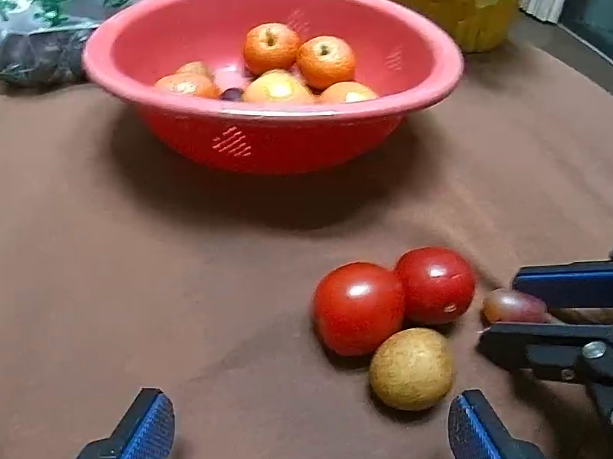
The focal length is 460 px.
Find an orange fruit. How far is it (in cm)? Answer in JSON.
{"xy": [272, 44], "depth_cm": 26.6}
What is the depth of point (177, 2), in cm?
24.9
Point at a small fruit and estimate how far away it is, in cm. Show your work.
Position in the image: (412, 370)
Edge pixels: (369, 369), (453, 369)
Size in the image = 453 − 369 = 84 px
Physical size ≈ 2.7 cm
Depth = focal length × physical size / size in the image = 460 × 2.7 / 84 = 14.8 cm
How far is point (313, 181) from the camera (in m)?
0.221
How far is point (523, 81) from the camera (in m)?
0.341
